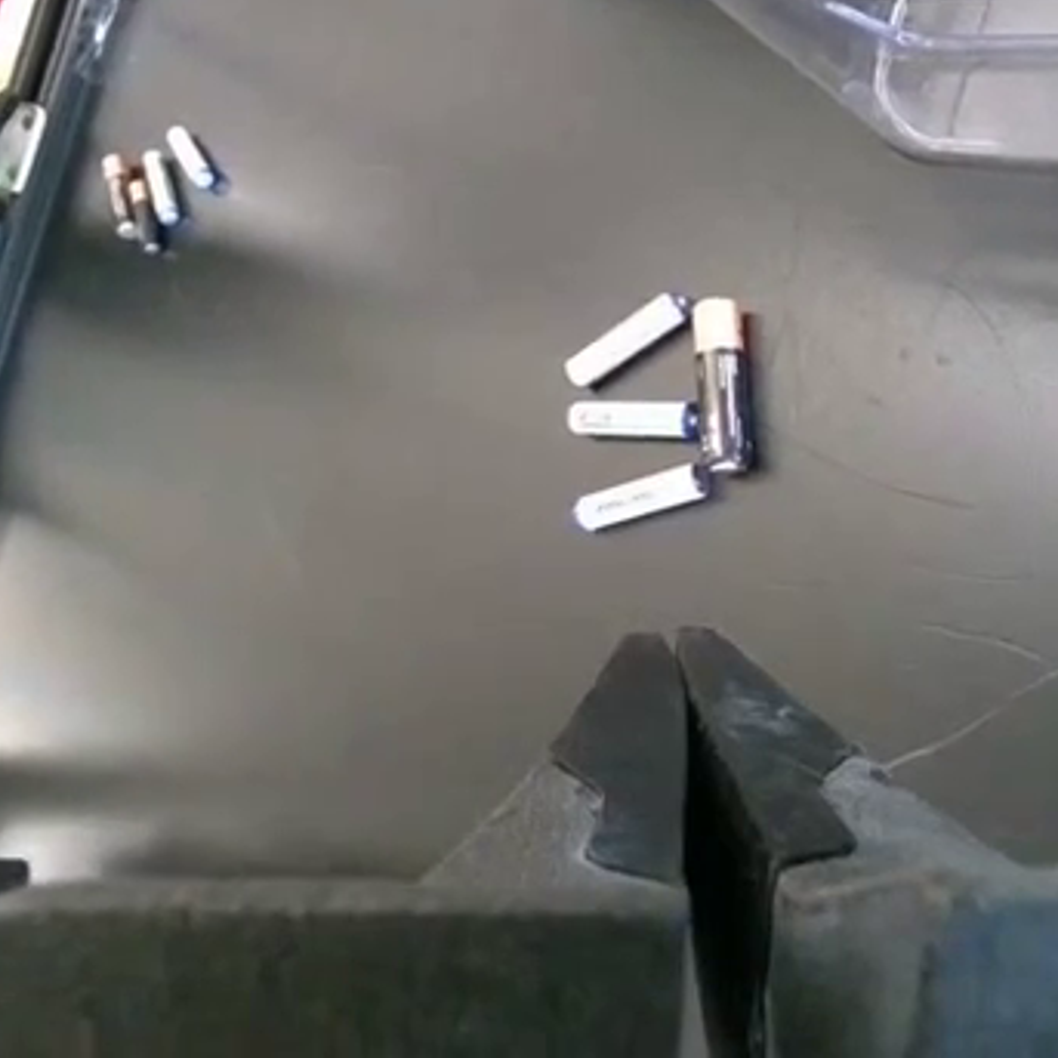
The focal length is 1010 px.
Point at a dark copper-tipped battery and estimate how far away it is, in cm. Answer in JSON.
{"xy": [714, 316], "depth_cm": 28.7}
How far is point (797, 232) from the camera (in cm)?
28.7
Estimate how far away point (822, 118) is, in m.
0.288
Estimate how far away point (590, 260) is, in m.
0.331
